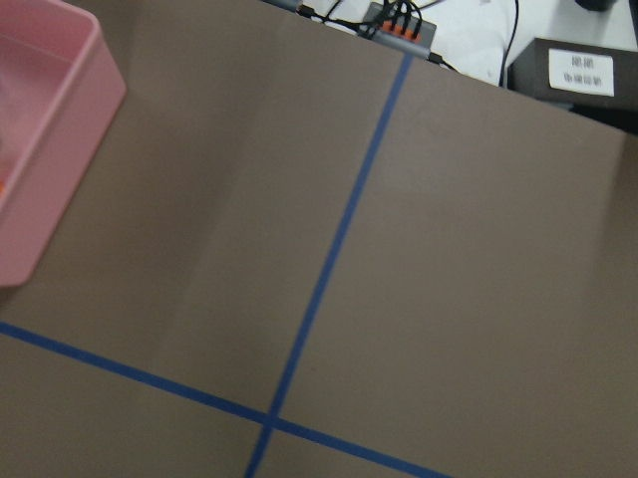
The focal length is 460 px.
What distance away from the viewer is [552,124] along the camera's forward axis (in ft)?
1.62

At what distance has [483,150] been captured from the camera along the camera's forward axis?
0.48 m

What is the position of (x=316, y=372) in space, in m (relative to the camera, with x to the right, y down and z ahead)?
(-0.004, 0.129, 0.437)

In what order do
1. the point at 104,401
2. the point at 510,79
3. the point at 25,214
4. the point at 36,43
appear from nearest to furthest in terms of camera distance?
1. the point at 25,214
2. the point at 104,401
3. the point at 36,43
4. the point at 510,79

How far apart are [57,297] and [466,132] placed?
0.44 m

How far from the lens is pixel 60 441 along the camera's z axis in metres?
0.41

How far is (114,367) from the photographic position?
424 millimetres

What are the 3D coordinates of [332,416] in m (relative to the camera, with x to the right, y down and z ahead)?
(0.011, 0.168, 0.432)

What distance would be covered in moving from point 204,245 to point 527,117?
14.37 inches

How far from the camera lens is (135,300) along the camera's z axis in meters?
0.43

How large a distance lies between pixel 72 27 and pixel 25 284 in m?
0.24

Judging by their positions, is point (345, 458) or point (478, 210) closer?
point (345, 458)

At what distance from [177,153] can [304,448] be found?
30.8 centimetres

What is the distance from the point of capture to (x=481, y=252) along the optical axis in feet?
1.53

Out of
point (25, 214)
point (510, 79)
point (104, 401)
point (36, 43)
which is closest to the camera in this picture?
point (25, 214)

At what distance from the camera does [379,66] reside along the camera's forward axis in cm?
49.0

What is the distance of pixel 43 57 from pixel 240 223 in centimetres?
26.2

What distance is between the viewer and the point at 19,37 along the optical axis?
454 mm

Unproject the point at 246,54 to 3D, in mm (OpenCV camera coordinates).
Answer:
(-77, -192, 481)

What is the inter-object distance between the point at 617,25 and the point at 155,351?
2.400 feet

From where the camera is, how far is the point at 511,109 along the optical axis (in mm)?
495

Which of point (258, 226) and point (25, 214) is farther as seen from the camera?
point (258, 226)
